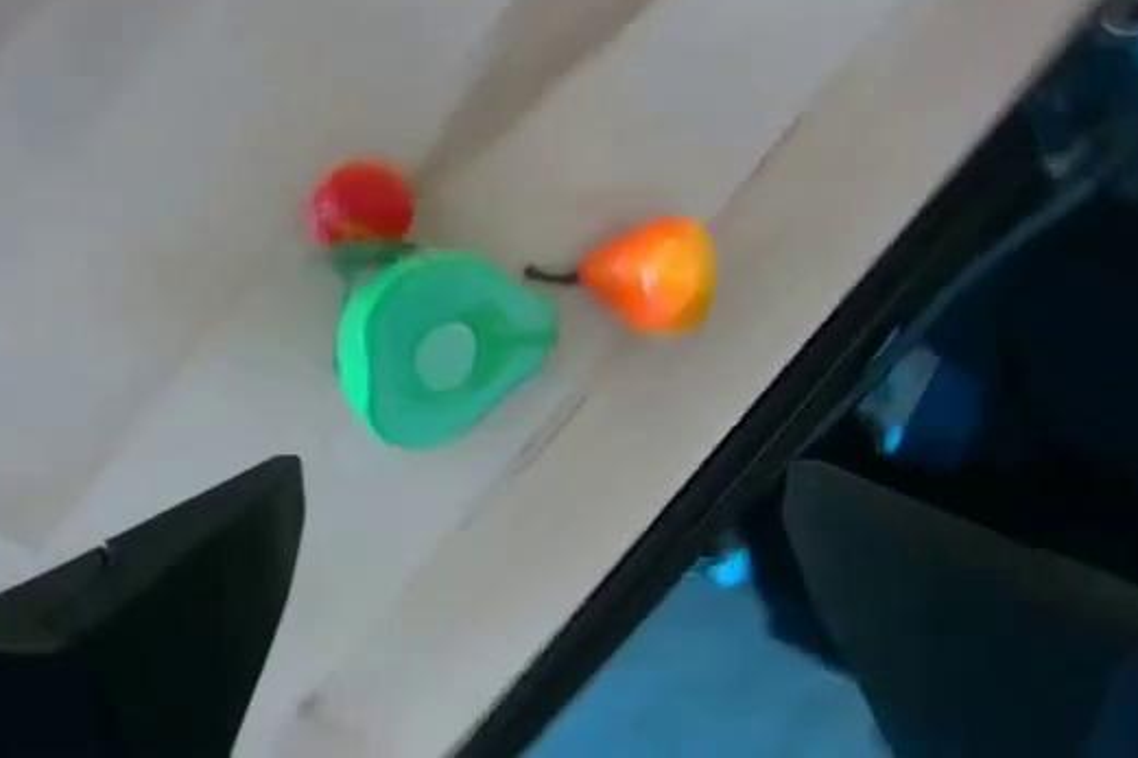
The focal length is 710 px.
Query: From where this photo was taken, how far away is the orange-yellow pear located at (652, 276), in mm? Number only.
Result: 197
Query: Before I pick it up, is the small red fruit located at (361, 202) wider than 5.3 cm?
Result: no
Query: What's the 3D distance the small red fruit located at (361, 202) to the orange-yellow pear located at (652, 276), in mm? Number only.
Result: 82
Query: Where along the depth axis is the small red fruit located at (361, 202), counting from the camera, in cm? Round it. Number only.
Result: 19
